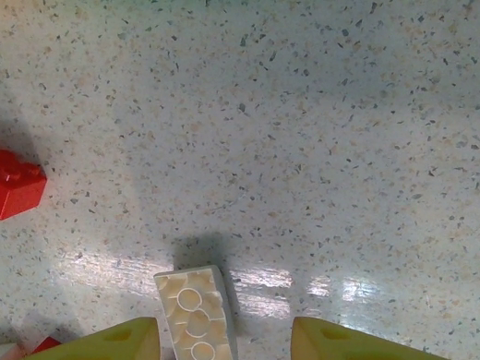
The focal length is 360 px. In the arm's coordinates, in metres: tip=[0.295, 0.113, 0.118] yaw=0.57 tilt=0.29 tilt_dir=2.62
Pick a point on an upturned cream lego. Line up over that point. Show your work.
Upturned cream lego: pixel (197, 322)
Spot straight below the gripper: (250, 225)
Offset right in the picture ≈ -0.027 m
Offset up in the picture ≈ -0.049 m
Picture right, in the arm's axes = (cos(yaw), sin(yaw)) = (cos(0.57), sin(0.57)) = (0.842, 0.540)
Picture up, in the arm's axes = (-sin(yaw), cos(yaw)) = (-0.540, 0.842)
Move = offset right × picture right + offset up × picture up = -0.027 × (0.842, 0.540) + (-0.049) × (-0.540, 0.842) = (0.004, -0.056) m
Goal = tip + move = (0.295, 0.113) + (0.004, -0.056) = (0.299, 0.057) m
Distance to move = √(0.004² + (-0.056)²) = 0.056 m
Lined up to begin with (within 0.02 m)? 0.056 ≥ 0.02, so no
